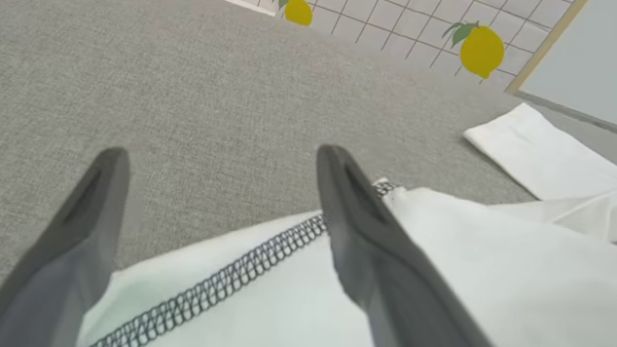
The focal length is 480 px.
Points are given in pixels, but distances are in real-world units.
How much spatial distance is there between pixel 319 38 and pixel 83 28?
18.8 cm

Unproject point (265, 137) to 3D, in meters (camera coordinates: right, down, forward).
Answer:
(-0.023, -0.019, 0.248)

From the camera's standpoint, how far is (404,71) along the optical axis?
38.1cm

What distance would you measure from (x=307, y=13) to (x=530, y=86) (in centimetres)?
57.3

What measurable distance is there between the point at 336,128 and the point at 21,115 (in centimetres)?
16.7

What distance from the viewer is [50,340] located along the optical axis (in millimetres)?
65

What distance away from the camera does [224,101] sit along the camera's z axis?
25.7 cm

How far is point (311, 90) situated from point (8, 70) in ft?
0.578

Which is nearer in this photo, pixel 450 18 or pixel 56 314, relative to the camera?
pixel 56 314

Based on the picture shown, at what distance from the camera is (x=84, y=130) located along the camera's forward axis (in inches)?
8.04

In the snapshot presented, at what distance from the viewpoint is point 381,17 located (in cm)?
87.2

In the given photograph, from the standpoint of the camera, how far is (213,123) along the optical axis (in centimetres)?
24.1

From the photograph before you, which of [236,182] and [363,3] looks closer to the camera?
[236,182]

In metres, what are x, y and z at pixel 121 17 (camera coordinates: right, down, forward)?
(-0.120, -0.102, 0.284)

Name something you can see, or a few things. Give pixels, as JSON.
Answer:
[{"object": "garment", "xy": [556, 302]}]

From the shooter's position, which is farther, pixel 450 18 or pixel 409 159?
pixel 450 18

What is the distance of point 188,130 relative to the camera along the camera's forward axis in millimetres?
230

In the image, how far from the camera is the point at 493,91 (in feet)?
1.360
